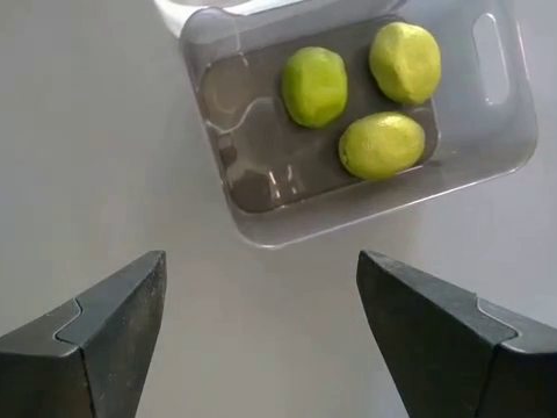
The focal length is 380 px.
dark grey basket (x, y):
(470, 152)
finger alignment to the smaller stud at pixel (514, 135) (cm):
not in frame
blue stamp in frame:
no
